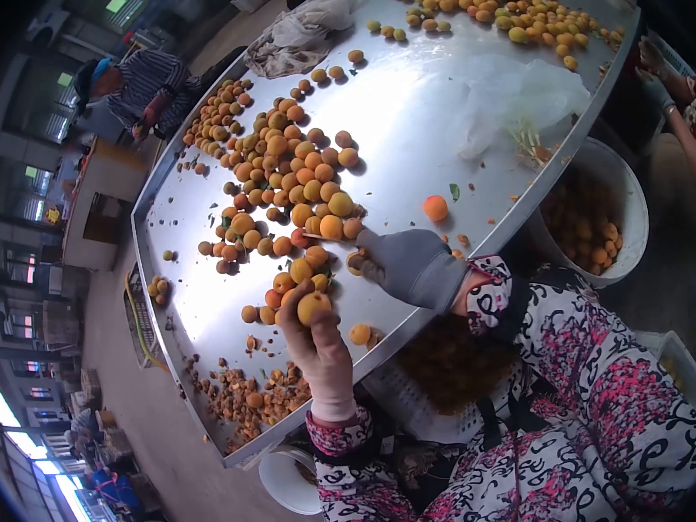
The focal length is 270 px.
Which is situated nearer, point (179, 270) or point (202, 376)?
point (202, 376)

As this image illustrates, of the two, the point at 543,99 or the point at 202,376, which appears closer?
the point at 543,99

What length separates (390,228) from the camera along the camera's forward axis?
44.2 centimetres

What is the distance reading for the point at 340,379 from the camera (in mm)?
259

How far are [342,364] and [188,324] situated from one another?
591 millimetres

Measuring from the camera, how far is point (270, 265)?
0.544 meters

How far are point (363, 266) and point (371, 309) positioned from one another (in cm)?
17.0

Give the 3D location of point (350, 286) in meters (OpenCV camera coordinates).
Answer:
(0.004, 0.044, 0.462)

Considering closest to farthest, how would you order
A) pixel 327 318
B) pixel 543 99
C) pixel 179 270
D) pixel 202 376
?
pixel 327 318 → pixel 543 99 → pixel 202 376 → pixel 179 270

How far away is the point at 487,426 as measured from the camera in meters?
0.368

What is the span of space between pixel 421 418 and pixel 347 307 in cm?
36.4

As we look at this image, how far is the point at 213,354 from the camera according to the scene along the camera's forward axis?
590 mm

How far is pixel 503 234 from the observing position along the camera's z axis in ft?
1.066

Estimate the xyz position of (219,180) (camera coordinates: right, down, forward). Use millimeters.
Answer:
(-373, -234, 689)

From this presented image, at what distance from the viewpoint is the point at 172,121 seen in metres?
0.931

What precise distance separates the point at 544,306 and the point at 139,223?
129.4 centimetres

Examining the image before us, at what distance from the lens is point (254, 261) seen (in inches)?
22.33

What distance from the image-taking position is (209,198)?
68.8 centimetres

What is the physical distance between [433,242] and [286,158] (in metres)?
0.398

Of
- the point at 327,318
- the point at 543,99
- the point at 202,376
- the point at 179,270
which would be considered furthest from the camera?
the point at 179,270

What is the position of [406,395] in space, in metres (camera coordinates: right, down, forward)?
(0.146, 0.335, 0.592)

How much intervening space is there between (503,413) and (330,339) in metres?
0.434
